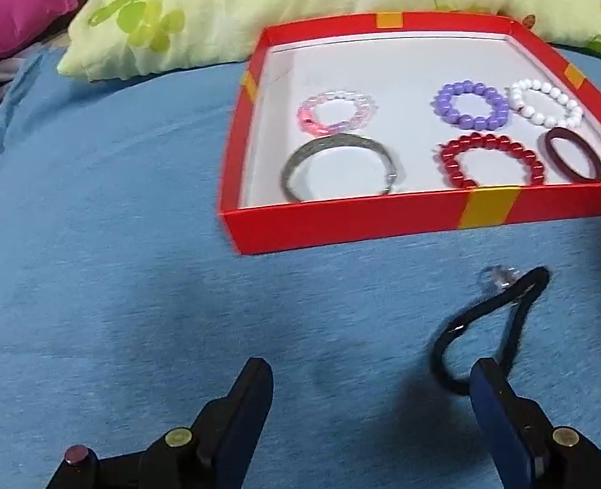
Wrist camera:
What's the 3D distance the red box at (489,212) to the point at (459,224)? (Unit: centimetres) Digits only.
1.6
How far from the point at (477,18) is the point at (540,137)? (Unit: centimetres) Digits only.
19.2
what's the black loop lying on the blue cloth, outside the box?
Looks like a black hair tie
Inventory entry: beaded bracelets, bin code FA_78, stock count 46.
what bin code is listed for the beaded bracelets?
The bin code listed is FA_78.
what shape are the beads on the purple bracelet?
The purple beads are round.
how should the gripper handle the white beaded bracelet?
Grip it gently by the beads and lift slowly so the string isn't overstretched.
